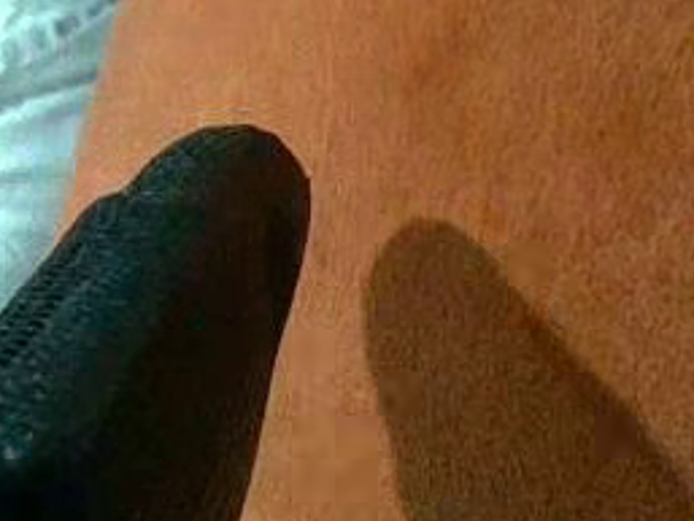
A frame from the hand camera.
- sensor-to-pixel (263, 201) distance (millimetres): 94
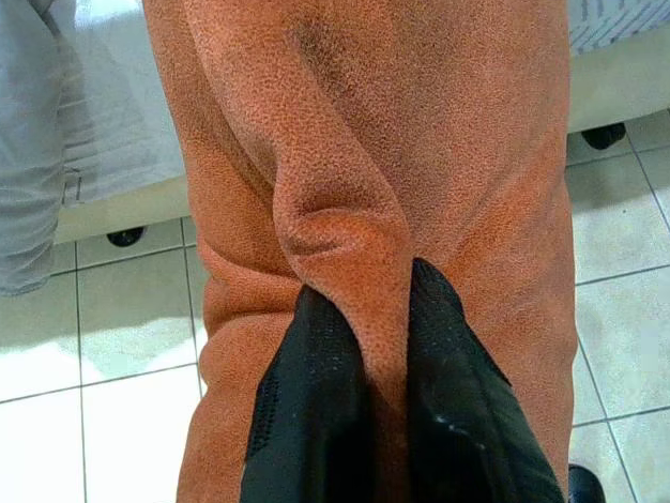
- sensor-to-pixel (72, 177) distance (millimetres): 408
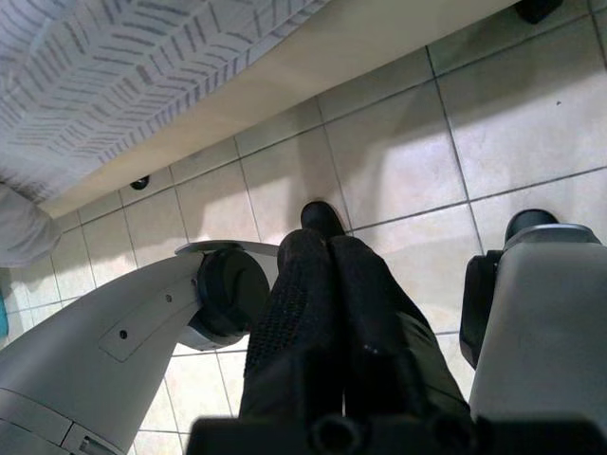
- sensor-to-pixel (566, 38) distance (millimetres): 474
